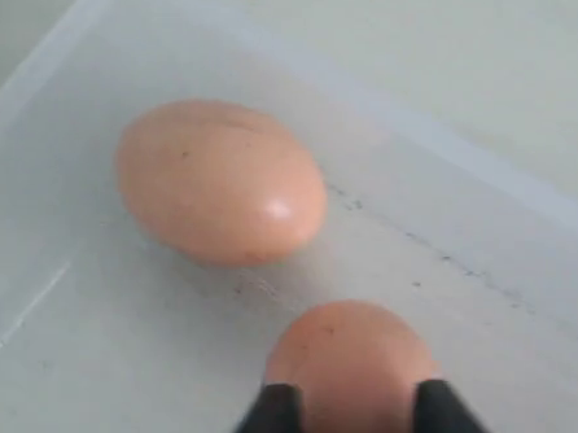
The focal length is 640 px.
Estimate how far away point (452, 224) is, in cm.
19.5
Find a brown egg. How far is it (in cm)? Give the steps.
Location: (217, 179)
Endpoints: (115, 166), (325, 199)
Span in pixels = sqrt((325 - 115)**2 + (199 - 166)**2) = 213 px
Actual span ~ 5.5 cm
Distance = focal length * actual span / span in pixels = 640 * 5.5 / 213 = 16.5 cm
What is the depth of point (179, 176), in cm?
15.7
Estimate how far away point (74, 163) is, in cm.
20.7
